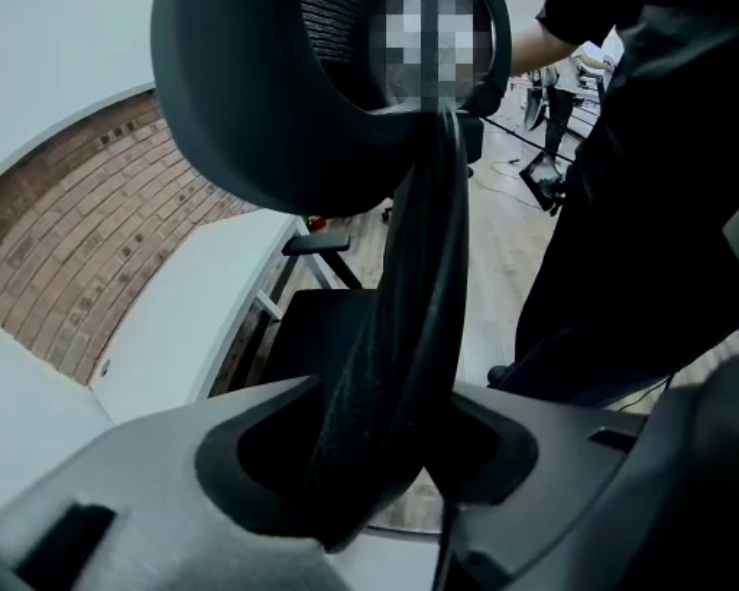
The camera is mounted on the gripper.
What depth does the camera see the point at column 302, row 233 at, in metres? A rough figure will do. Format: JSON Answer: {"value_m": 0.8}
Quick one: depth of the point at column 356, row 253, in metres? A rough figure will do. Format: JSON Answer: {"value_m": 1.6}
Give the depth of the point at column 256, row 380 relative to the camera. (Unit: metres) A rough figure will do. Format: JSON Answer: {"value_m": 1.2}
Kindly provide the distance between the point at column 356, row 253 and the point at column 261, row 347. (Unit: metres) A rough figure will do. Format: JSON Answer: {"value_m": 0.9}
